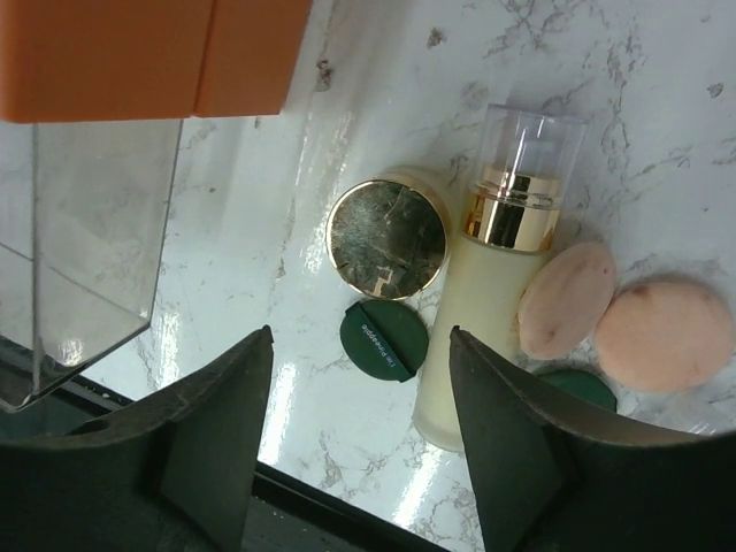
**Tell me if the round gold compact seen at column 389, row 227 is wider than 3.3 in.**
Nope.

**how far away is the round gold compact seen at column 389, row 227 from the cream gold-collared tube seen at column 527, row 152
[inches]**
Straight line: 2.6 in.

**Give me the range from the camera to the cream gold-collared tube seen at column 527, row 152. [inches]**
The cream gold-collared tube seen at column 527, row 152 sits about 7.3 in away.

